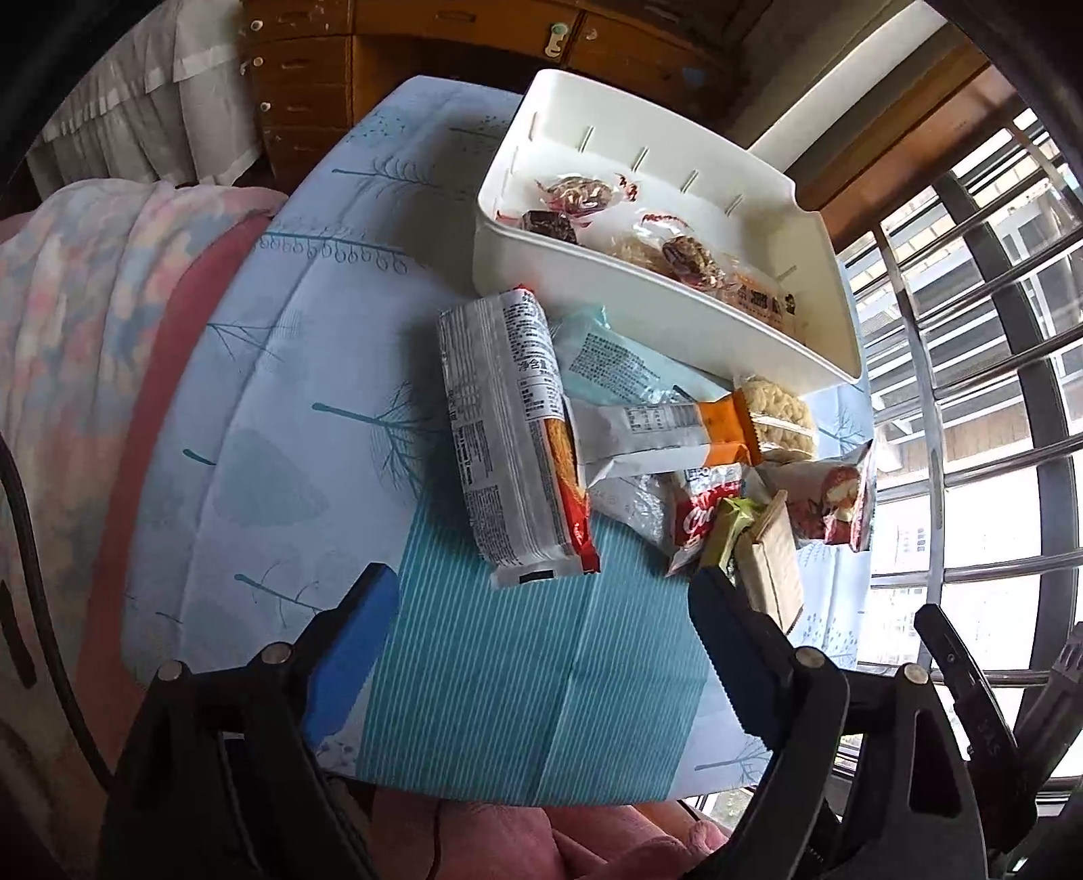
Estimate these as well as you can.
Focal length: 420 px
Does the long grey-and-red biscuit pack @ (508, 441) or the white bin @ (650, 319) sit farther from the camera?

The white bin

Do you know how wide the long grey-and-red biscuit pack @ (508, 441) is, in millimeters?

About 60 millimeters

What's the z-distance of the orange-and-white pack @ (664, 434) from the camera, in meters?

About 0.220 meters

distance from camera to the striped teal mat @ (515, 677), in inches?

About 8.9 inches

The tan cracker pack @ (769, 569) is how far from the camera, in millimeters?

About 241 millimeters

